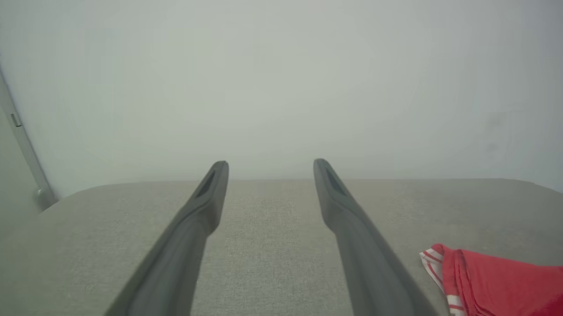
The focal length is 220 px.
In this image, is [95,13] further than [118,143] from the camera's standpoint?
No

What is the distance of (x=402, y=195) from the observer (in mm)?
411

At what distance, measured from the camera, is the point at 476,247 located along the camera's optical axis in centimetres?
28.5

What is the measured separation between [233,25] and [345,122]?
0.380m

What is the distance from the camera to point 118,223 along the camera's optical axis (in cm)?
32.8

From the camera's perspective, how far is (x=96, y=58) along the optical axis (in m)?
0.515

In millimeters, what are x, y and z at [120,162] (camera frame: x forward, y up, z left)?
(622, -37, 468)

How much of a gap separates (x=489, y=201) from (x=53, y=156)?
1096 millimetres

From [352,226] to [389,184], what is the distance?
44.2 cm

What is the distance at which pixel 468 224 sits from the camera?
1.081 ft

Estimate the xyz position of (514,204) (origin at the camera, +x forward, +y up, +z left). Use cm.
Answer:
(38.3, -10.3, -44.0)

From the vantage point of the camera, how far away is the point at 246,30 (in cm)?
51.2

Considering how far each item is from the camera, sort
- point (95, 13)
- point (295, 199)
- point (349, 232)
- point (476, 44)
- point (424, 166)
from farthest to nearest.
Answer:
point (424, 166) > point (476, 44) > point (95, 13) > point (295, 199) > point (349, 232)

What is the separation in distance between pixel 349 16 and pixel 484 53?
39.6cm

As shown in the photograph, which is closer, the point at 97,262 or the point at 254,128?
the point at 97,262

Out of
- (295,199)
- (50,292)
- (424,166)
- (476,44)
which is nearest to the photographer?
(50,292)

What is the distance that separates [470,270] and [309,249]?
183mm

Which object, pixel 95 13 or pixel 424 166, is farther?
pixel 424 166

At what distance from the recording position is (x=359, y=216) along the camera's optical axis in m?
0.072

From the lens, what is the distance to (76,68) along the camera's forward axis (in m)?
0.520

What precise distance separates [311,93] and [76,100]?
2.033 ft

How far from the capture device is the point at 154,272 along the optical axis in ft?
0.188

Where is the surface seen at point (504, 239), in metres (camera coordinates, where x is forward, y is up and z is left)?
(0.298, -0.132, -0.328)
